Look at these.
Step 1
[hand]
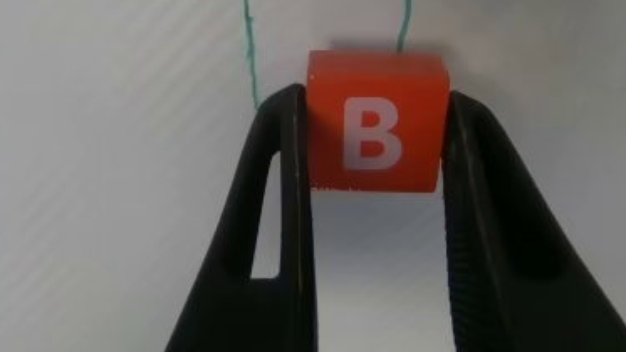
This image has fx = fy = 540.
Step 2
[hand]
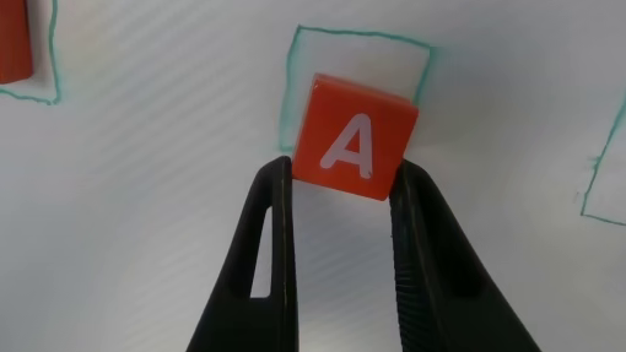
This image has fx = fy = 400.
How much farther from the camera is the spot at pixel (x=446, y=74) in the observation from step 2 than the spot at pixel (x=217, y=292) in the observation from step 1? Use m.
0.045m.

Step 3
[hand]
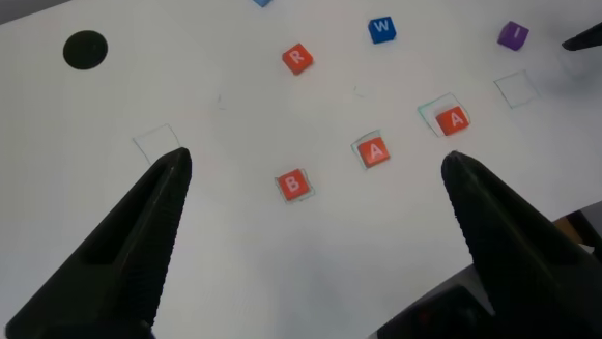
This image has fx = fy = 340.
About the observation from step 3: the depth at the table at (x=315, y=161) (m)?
0.435m.

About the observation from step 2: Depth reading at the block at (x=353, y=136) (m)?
0.112m.

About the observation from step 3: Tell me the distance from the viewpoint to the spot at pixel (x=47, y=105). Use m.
0.421m.

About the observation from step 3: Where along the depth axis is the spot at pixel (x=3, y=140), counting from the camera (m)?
0.407m.

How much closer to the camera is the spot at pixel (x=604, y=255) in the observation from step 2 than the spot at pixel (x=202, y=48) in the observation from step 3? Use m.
0.302m.

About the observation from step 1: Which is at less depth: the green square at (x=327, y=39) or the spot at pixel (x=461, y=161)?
The spot at pixel (x=461, y=161).

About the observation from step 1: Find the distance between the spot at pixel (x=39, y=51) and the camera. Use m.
0.139m.

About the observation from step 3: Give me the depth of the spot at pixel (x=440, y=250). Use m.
0.425m.

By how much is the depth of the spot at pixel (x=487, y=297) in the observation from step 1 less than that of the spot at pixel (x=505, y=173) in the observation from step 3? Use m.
0.374m.

